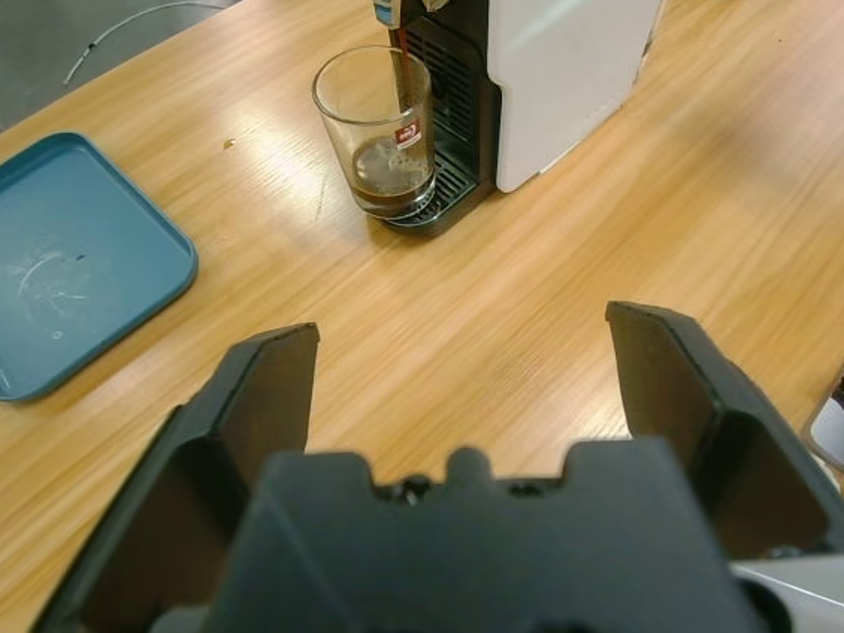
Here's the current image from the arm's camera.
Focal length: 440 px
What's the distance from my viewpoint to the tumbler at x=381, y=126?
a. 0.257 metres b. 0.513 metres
a
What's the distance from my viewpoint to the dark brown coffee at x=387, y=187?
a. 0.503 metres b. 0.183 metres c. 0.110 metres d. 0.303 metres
d
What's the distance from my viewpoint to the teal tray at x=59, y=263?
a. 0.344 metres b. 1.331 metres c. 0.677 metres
a
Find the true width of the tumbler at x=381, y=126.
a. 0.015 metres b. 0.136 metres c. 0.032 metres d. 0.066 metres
d
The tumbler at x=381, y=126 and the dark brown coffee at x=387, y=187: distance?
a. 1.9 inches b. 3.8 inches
a
